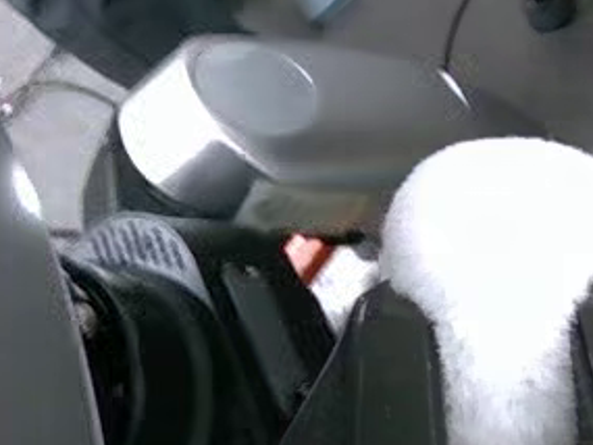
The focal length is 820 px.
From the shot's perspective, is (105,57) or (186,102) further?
(105,57)

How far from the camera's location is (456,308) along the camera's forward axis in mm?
77

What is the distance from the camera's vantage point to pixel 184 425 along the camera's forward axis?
0.232 meters

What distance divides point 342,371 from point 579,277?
0.085ft

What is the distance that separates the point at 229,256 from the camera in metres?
0.276

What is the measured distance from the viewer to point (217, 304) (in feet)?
0.843

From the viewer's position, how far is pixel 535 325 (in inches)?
2.97

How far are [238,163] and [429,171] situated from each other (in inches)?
9.69

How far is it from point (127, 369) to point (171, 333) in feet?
0.071

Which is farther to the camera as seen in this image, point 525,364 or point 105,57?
point 105,57

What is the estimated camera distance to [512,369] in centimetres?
7.4

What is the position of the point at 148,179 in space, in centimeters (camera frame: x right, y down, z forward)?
(-5.9, -1.8, 34.8)

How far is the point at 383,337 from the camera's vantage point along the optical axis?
7.6 cm

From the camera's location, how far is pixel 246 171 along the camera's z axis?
0.337 m

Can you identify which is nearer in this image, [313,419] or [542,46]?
[313,419]

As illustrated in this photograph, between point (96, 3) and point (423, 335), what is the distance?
0.812 m

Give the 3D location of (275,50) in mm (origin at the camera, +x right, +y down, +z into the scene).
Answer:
(-8, -77, 367)

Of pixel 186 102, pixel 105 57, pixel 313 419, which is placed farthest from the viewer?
pixel 105 57

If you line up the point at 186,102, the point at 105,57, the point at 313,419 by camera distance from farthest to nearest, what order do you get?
the point at 105,57, the point at 186,102, the point at 313,419

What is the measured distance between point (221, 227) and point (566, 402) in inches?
8.94

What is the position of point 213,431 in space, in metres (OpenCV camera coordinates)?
(-0.023, 0.060, 0.238)

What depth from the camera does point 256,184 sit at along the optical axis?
0.343m

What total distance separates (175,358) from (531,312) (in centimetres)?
17.1
